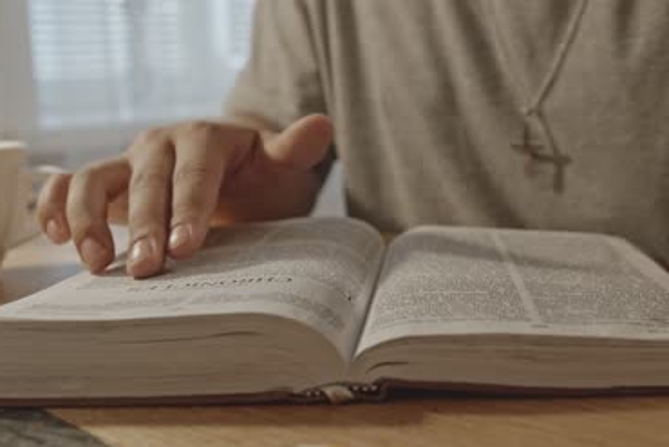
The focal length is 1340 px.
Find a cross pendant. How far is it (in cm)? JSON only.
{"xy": [541, 156], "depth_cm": 75.0}
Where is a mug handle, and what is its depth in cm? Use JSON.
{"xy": [28, 203], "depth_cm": 71.4}
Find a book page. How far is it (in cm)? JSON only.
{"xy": [235, 279], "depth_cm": 48.3}
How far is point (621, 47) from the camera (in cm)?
71.9
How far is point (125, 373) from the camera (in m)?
0.447
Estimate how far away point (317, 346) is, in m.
0.442
